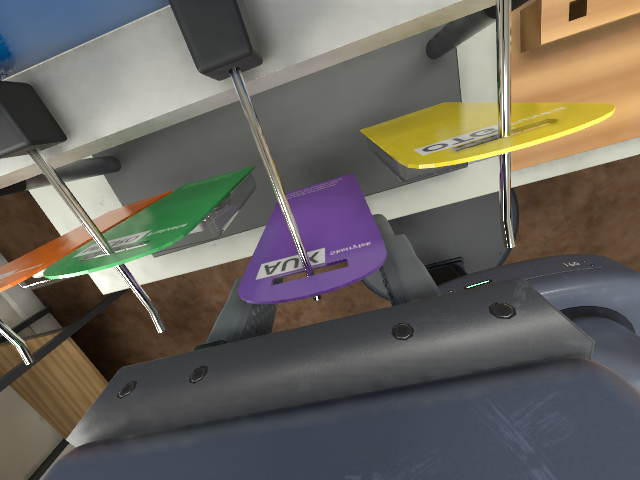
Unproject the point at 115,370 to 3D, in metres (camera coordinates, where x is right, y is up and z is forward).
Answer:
(-1.206, -0.769, 1.567)

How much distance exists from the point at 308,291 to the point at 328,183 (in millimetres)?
125

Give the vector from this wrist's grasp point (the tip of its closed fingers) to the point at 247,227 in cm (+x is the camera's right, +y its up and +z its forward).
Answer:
(-8.0, 1.6, 13.0)

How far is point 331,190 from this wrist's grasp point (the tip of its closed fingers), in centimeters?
4.5

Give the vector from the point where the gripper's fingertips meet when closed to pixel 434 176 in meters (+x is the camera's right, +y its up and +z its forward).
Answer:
(0.110, 0.065, 0.103)

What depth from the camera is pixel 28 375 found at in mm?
1143

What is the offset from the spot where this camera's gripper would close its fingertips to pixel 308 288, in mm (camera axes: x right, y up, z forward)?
(-6, -14, -65)

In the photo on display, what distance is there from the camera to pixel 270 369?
0.198ft

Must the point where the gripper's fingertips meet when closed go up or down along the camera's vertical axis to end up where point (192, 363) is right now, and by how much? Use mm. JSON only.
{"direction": "down", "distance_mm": 30}

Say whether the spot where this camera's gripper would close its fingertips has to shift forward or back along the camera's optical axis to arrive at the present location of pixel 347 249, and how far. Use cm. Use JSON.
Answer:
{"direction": "back", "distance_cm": 5.0}

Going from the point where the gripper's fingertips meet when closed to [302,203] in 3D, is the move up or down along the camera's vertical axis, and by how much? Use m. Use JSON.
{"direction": "up", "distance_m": 0.027}

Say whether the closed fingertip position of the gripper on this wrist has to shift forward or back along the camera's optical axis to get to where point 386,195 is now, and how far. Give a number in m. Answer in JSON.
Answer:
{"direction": "forward", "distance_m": 0.128}

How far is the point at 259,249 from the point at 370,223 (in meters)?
0.055

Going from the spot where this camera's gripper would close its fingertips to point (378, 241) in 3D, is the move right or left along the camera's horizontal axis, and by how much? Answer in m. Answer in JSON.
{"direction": "right", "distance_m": 0.021}

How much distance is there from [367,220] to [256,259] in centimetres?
5.5

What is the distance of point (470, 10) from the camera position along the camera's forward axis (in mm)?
86

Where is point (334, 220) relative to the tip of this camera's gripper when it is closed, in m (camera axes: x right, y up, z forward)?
(0.006, 0.013, -0.021)

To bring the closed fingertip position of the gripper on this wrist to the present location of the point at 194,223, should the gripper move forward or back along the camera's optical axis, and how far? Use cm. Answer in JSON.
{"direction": "back", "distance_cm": 4.8}

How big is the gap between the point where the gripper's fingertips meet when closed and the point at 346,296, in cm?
119.2

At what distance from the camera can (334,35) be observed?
77 millimetres
